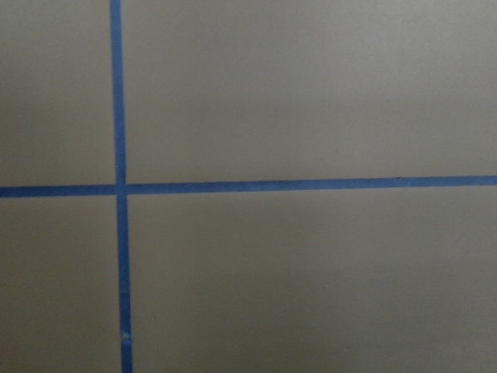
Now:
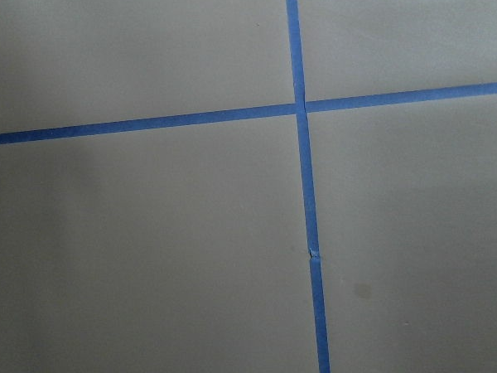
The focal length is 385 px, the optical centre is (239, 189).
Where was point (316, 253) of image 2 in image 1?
[128, 335]
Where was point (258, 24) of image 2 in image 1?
[83, 104]
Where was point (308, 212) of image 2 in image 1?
[122, 293]
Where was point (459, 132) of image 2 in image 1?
[270, 222]
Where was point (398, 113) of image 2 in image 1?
[215, 201]
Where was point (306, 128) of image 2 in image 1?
[125, 210]
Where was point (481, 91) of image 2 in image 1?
[292, 186]
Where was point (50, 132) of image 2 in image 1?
out of view
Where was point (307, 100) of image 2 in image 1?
[127, 183]
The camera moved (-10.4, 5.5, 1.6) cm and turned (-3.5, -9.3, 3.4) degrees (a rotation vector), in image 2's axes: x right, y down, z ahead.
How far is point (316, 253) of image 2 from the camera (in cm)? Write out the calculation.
Same point in image 1: (128, 335)
Lens distortion: small
Without the rotation = (128, 335) rotated by (3.5, 9.3, -3.4) degrees = (202, 309)
Shift in x = 202 - 316 = -114 px
Pixels from centre = 202 - 239 = -37 px
Depth = (focal length × move right - pixels from centre × move ahead) / shift = (385 × (-10.4) - (-37) × 1.6) / (-114) = (-4004 - (-59.2)) / (-114) = -3944.8 / (-114) = 34.6 cm
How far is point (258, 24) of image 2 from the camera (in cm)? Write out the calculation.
Same point in image 1: (83, 104)
Lens distortion: small
Without the rotation = (83, 104) rotated by (3.5, 9.3, -3.4) degrees = (145, 91)
Shift in x = 145 - 258 = -113 px
Pixels from centre = 145 - 239 = -94 px
Depth = (focal length × move right - pixels from centre × move ahead) / shift = (385 × (-10.4) - (-94) × 1.6) / (-113) = (-4004 - (-150.4)) / (-113) = -3853.6 / (-113) = 34.1 cm
